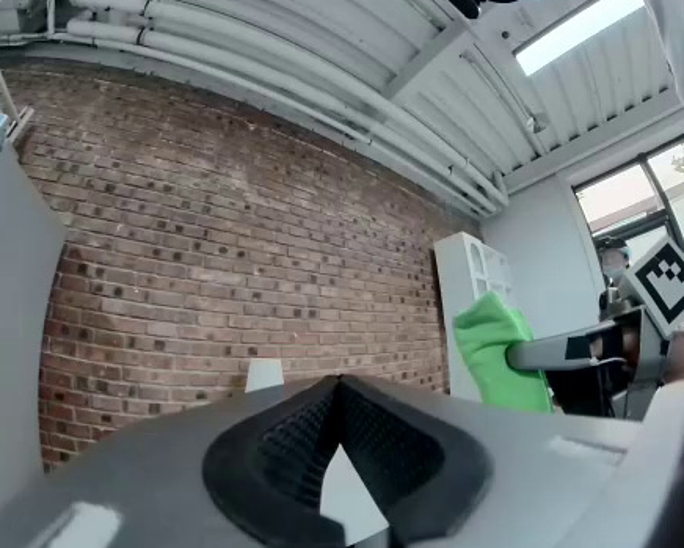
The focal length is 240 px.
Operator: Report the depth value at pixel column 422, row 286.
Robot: 1.746 m
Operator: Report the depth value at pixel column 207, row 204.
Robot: 0.974 m
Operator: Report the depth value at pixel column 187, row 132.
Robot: 0.978 m
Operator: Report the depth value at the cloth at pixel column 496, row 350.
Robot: 0.210 m
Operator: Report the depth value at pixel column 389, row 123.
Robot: 1.585 m
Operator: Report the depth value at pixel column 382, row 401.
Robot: 0.085 m
